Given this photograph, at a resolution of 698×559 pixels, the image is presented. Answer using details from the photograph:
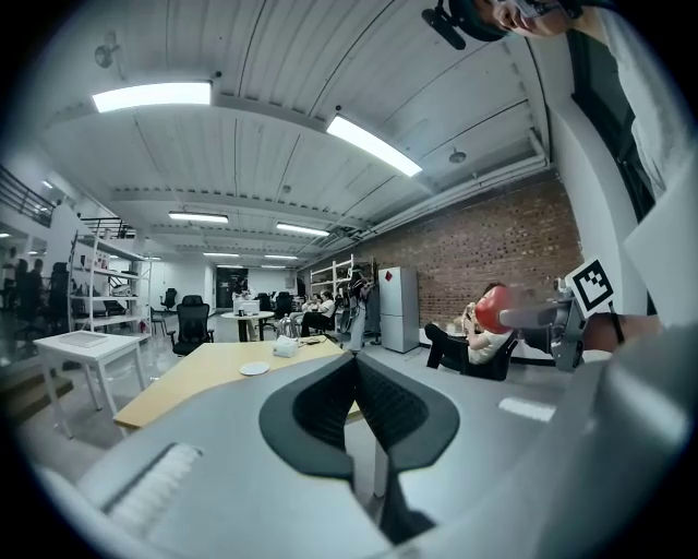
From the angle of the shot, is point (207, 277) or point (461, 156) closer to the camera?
point (461, 156)

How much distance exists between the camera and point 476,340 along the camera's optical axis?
1012 millimetres

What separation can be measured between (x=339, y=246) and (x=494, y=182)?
417.9 centimetres

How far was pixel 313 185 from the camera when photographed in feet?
8.031

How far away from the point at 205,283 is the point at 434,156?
6.568 metres

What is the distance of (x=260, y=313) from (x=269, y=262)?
8.459 ft

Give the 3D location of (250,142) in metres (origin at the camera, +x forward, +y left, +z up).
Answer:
(1.431, 1.195, 1.569)

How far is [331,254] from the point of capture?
5.357 m

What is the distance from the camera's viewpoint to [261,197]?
258.4cm

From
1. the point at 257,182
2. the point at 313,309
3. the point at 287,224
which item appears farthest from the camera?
the point at 313,309

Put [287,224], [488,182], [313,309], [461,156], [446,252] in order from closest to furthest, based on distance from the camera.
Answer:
[461,156], [488,182], [446,252], [287,224], [313,309]

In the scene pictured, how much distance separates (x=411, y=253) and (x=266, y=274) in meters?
4.453

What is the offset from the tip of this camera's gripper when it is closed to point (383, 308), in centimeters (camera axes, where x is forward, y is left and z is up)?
(284.4, -57.0, -55.1)

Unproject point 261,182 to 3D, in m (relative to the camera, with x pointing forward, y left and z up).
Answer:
(2.214, 1.440, 1.475)

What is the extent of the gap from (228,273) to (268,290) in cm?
146.5

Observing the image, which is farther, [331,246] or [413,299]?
[331,246]

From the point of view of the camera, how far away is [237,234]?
3897mm

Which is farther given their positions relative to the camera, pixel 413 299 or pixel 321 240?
pixel 321 240

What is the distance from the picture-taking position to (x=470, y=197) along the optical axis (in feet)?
7.008

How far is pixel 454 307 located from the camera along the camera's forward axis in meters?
2.446

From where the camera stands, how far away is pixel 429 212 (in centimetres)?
270.3

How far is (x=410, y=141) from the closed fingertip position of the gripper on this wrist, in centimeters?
235.3

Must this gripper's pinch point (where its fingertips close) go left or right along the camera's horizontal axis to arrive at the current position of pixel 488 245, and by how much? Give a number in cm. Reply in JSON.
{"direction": "right", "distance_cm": 200.0}

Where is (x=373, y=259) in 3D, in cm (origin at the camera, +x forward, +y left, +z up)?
(406.4, -54.1, 40.9)

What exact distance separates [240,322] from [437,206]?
3944mm

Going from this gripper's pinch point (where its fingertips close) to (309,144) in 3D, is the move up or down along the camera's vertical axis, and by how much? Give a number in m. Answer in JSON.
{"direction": "up", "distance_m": 1.629}

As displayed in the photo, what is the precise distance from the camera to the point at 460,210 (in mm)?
2330
